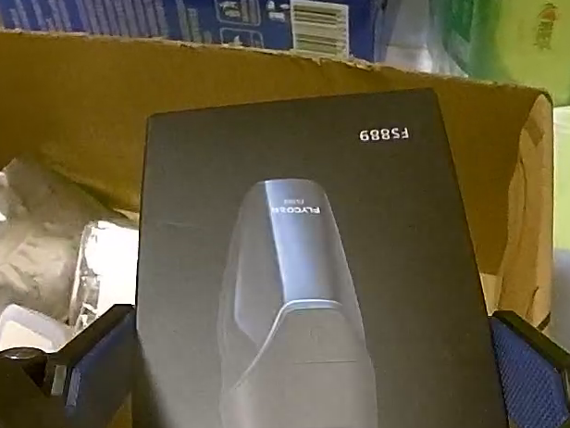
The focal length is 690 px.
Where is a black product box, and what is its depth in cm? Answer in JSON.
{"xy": [318, 370], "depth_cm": 12.4}
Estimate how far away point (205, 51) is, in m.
0.291
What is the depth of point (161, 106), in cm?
32.0
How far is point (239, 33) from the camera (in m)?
0.429
